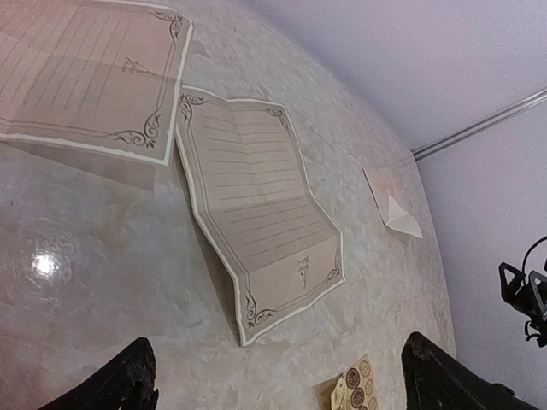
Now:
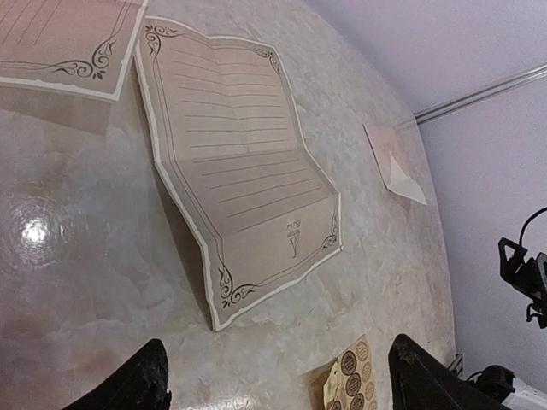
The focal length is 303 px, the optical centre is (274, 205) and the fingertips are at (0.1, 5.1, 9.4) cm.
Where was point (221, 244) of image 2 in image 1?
[248, 278]
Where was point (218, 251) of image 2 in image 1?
[246, 283]
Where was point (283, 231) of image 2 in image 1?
[295, 267]
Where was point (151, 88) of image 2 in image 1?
[187, 150]
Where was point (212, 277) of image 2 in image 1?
[241, 303]
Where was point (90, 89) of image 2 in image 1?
[145, 156]
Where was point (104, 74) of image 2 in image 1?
[155, 143]
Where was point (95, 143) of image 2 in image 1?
[145, 197]
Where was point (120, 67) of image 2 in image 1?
[167, 137]
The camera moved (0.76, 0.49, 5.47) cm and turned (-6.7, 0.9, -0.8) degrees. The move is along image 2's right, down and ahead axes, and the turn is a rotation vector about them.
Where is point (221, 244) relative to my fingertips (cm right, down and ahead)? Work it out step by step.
Match in image 1: (248, 278)
Lens distortion: small
With the camera's turn undone = (248, 278) rotated by (6.7, -0.9, 0.8) degrees = (243, 241)
Parallax in x = 243 - 221 = 22 px
Pixels from centre = 243 - 274 = -31 px
Depth = (focal length * move right - pixels from centre * move ahead) / parallax = (303 * 0.76 - (-31) * 5.47) / 22 = (230.28 - (-169.57)) / 22 = 399.85 / 22 = 18.2 cm
Right of the camera = (x - centre x) * depth / focal length = (221 - 274) * 18.2 / 303 = -3.2 cm
Down from the camera = (y - centre y) * depth / focal length = (244 - 205) * 18.2 / 303 = 2.3 cm
From the fingertips = (right, down, depth) - fingertips = (-3.2, 2.3, 18.2) - (0.1, 5.1, 9.4) = (-3.3, -2.8, 8.8) cm
Between the fingers? no
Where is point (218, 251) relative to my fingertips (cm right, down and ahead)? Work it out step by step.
Match in image 1: (246, 283)
Lens distortion: small
With the camera's turn undone = (246, 283) rotated by (6.7, -0.9, 0.8) degrees = (241, 246)
Parallax in x = 241 - 218 = 23 px
Pixels from centre = 241 - 274 = -33 px
Depth = (focal length * move right - pixels from centre * move ahead) / parallax = (303 * 0.76 - (-33) * 5.47) / 23 = (230.28 - (-180.51)) / 23 = 410.79 / 23 = 17.9 cm
Right of the camera = (x - centre x) * depth / focal length = (218 - 274) * 17.9 / 303 = -3.3 cm
Down from the camera = (y - centre y) * depth / focal length = (251 - 205) * 17.9 / 303 = 2.7 cm
From the fingertips = (right, down, depth) - fingertips = (-3.3, 2.7, 17.9) - (0.1, 5.1, 9.4) = (-3.4, -2.4, 8.5) cm
Between the fingers? no
